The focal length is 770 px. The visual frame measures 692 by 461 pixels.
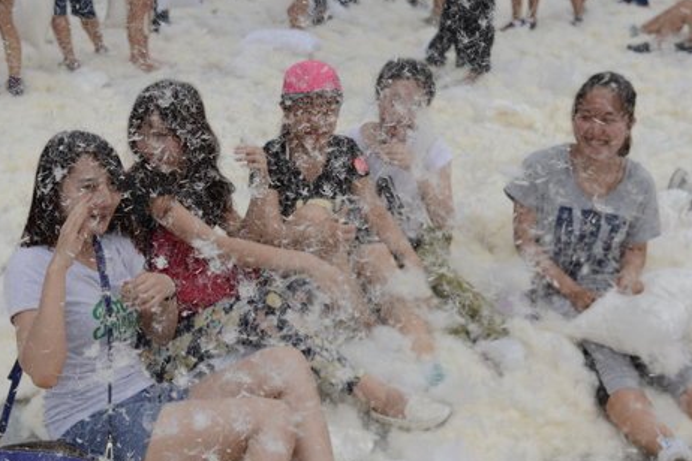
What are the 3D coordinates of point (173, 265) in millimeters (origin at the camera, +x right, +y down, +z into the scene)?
(-606, 123, 2707)

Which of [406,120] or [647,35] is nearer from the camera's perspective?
[406,120]

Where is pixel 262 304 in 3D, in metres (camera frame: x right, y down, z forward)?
(-0.28, 0.25, 2.62)

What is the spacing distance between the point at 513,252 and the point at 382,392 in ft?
4.54

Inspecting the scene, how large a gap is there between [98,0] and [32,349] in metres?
6.33

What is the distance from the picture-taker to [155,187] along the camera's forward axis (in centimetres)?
265

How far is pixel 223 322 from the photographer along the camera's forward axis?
2591 millimetres

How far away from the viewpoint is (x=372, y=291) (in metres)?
3.06

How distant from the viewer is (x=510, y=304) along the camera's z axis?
331 cm

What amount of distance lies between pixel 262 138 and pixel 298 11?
249 centimetres

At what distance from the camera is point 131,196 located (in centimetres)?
258

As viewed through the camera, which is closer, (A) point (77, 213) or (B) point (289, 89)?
(A) point (77, 213)

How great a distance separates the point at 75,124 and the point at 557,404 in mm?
3529

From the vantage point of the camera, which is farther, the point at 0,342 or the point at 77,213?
the point at 0,342

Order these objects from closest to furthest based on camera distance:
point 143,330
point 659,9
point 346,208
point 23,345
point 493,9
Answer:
point 23,345 → point 143,330 → point 346,208 → point 493,9 → point 659,9

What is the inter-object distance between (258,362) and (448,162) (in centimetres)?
144

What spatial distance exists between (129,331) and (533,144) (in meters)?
3.15

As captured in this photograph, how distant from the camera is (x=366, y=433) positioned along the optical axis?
263 cm

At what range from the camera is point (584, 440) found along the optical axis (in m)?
2.68

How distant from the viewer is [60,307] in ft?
7.02

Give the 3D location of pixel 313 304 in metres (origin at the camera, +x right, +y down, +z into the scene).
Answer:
(-0.12, 0.27, 2.87)

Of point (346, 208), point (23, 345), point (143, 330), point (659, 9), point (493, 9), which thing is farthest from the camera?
point (659, 9)

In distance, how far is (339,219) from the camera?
299 centimetres
